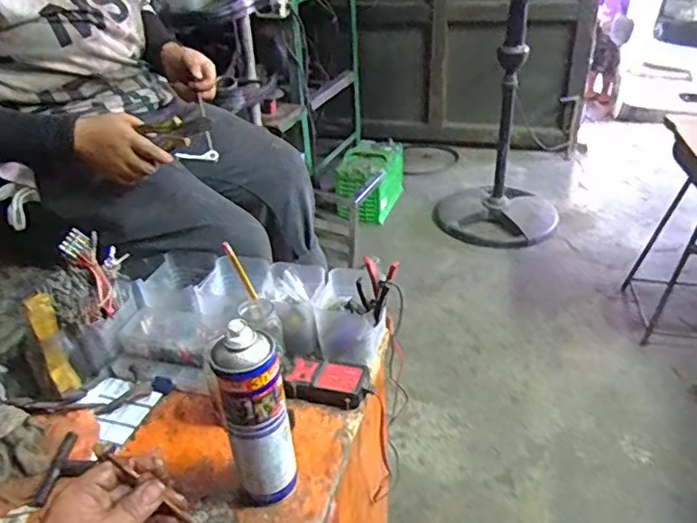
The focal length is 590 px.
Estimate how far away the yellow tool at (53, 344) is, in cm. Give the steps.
Opposite edges: (33, 294), (70, 393)
Actual span across the view ≈ 13.7 cm
Span in pixels = √((70 − 33)² + (393 − 294)²) = 106 px
Depth = focal length × actual span / span in pixels = 590 × 13.7 / 106 = 76.3 cm
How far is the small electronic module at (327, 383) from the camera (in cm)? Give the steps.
Opposite edges: (285, 377), (371, 391)
Actual span across the view ≈ 11.7 cm
Span in pixels = √((371 − 285)² + (391 − 377)²) = 87 px
Depth = focal length × actual span / span in pixels = 590 × 11.7 / 87 = 79.3 cm
